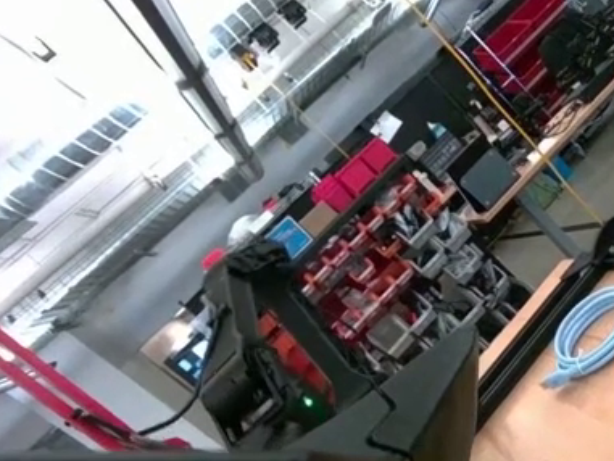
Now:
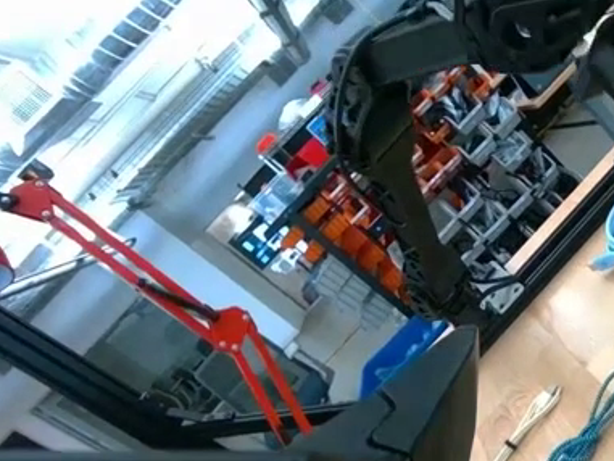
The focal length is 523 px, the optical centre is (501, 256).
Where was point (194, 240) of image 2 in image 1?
[125, 362]
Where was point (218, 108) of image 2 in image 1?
[164, 225]
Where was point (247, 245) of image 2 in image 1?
[184, 364]
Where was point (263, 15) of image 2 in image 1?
[218, 136]
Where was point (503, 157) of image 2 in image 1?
[454, 269]
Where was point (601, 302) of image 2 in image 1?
[554, 422]
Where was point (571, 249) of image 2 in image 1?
[522, 366]
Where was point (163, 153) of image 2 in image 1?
[99, 271]
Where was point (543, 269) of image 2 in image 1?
[499, 385]
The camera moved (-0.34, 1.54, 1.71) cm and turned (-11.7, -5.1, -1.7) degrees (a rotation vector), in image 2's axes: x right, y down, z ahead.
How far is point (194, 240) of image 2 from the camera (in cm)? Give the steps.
Same point in image 1: (125, 362)
Lens distortion: small
Without the rotation = (125, 362) rotated by (11.7, 5.1, 1.7) degrees = (196, 241)
Parallax in x = 196 - 194 = 2 px, too small to triangulate
Depth: about 459.5 cm
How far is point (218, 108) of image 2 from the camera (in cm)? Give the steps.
Same point in image 1: (164, 225)
Lens distortion: small
Without the rotation = (164, 225) rotated by (11.7, 5.1, 1.7) degrees = (219, 110)
Parallax in y = 110 - 108 = 2 px, too small to triangulate
Depth: about 455.2 cm
